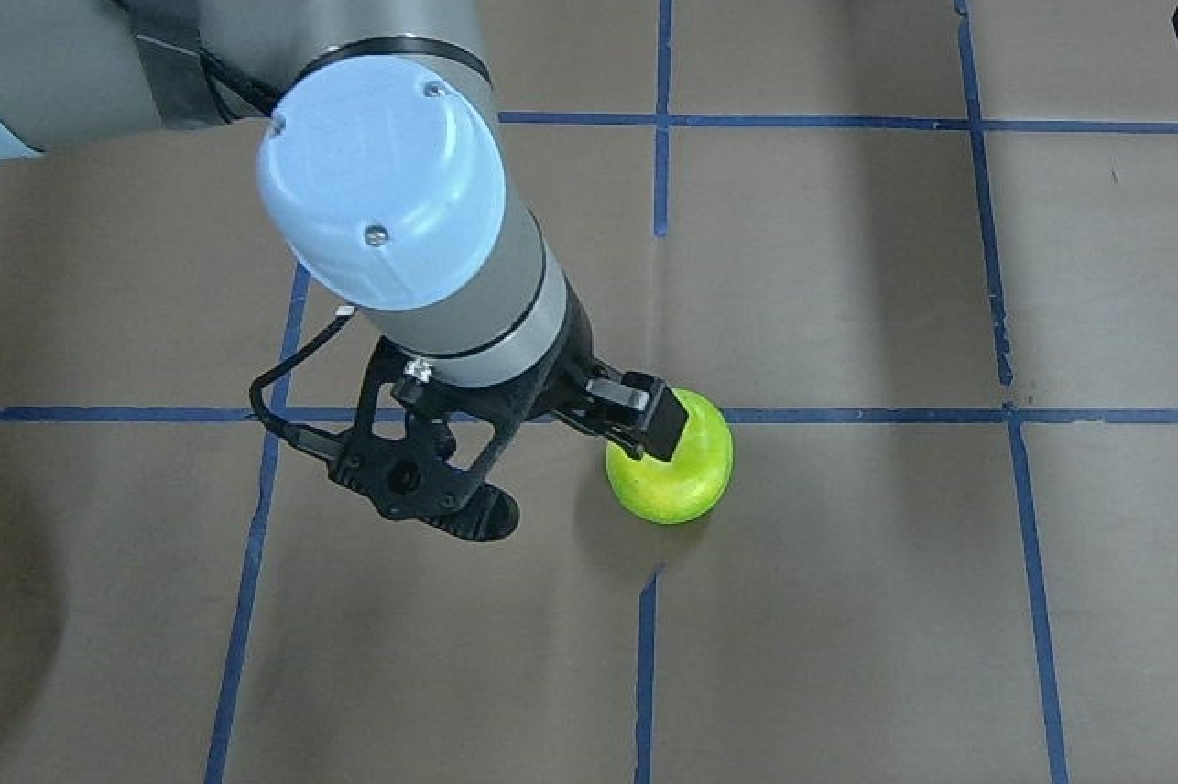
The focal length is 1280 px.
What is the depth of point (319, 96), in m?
0.43
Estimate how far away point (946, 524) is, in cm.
82.6
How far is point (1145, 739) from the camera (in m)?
0.77
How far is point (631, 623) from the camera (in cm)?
78.8
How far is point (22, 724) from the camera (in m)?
0.74
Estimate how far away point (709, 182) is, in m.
0.94
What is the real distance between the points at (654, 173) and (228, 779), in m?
0.47
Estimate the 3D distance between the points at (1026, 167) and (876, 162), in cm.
11.5
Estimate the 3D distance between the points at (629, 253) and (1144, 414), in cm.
37.3
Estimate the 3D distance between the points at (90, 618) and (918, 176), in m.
0.62
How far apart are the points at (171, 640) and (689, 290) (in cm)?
39.0
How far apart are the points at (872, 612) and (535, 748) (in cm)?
21.7
